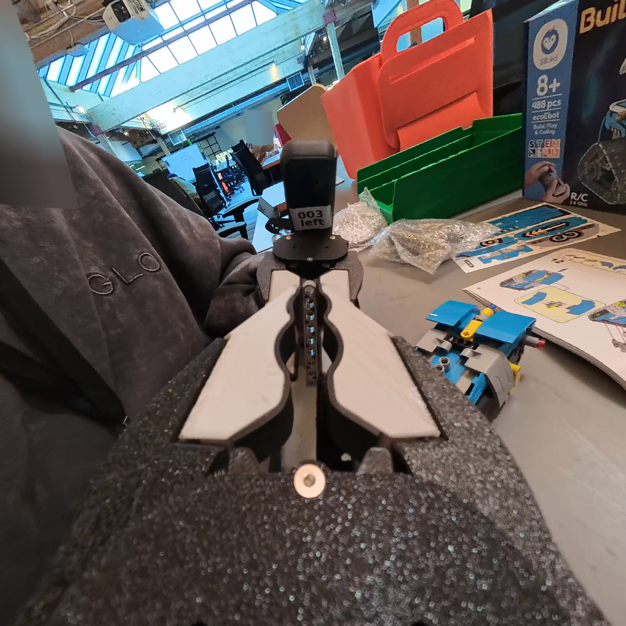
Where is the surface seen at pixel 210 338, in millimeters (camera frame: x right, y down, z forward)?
(-152, 38, 390)

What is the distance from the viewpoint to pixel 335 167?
20.9cm

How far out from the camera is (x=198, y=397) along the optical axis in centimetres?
7.3

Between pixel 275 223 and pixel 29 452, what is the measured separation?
2.309 ft

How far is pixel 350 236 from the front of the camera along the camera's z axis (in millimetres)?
504

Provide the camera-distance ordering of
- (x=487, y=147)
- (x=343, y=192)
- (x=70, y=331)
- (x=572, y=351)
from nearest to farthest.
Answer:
(x=70, y=331)
(x=572, y=351)
(x=487, y=147)
(x=343, y=192)

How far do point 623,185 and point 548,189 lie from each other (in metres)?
0.091

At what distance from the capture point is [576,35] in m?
0.285

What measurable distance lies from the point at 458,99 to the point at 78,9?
5156mm

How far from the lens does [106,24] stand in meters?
3.047

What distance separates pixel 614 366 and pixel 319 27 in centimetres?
721.6

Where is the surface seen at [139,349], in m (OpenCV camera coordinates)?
(-0.162, 0.034, 0.246)

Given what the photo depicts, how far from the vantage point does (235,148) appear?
115.78 inches

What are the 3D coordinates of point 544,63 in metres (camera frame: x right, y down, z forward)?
(0.285, -0.309, 0.325)

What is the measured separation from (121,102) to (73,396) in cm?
707.9

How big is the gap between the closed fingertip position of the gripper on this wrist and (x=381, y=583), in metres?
0.126

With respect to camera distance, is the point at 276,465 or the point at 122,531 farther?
the point at 276,465

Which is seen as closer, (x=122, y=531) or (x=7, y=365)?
(x=122, y=531)

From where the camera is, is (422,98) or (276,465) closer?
(276,465)

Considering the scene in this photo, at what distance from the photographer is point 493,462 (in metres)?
0.058

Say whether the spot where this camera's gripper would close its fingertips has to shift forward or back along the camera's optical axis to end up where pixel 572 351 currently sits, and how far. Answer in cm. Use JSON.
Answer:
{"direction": "forward", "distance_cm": 6.1}

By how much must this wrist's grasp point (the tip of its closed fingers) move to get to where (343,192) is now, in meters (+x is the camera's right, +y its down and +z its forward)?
(0.106, -0.403, 0.756)

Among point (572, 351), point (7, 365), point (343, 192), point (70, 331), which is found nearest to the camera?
point (7, 365)

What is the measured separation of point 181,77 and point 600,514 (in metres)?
7.124

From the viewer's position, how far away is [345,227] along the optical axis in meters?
0.512

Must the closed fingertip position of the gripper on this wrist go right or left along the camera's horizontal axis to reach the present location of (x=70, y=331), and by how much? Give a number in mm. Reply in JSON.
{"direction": "left", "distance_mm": 170}

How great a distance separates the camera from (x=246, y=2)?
4593mm
